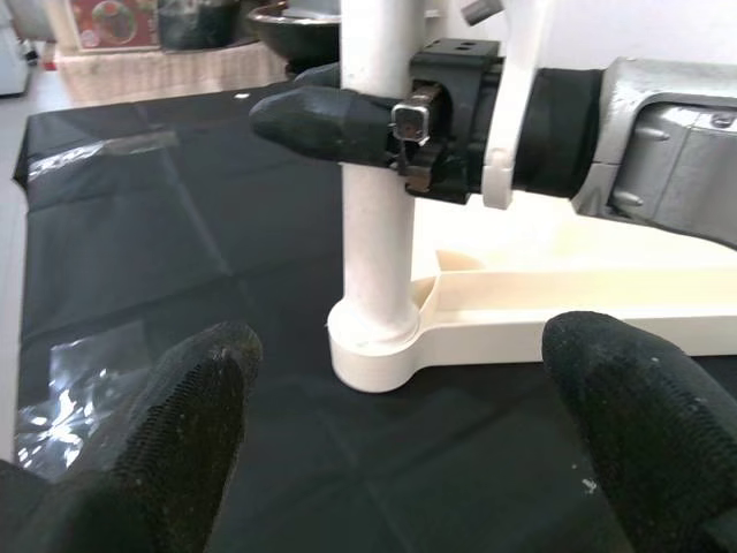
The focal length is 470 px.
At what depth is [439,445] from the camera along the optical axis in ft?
0.861

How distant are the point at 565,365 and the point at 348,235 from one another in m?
0.178

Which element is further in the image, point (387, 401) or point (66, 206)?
point (66, 206)

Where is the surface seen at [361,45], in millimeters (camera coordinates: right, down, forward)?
(-5, -95, 192)

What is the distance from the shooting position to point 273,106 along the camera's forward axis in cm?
20.8

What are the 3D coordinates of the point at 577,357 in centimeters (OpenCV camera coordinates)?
(3.9, 1.5, 8.9)

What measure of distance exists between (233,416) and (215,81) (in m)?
1.090

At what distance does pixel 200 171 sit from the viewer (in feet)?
1.724

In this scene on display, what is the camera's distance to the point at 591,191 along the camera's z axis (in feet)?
0.576

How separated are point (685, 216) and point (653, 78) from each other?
48 millimetres

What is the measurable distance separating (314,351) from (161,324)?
113 millimetres

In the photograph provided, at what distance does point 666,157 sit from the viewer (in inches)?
6.17

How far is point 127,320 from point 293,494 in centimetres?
18.2

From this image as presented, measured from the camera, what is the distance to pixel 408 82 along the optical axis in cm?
19.7

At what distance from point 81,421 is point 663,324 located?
362mm

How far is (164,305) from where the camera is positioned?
346mm

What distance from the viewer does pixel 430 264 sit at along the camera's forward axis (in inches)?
12.93

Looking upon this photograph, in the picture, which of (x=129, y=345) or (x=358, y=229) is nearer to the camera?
(x=358, y=229)

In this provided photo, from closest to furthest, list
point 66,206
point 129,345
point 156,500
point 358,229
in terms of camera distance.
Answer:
point 156,500
point 358,229
point 129,345
point 66,206

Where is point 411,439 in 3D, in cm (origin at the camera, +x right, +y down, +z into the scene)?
(2.2, 9.2, 26.5)

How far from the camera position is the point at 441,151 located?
0.613 ft

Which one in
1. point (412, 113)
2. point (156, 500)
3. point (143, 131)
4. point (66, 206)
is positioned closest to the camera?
point (156, 500)

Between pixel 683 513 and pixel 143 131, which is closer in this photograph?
pixel 683 513
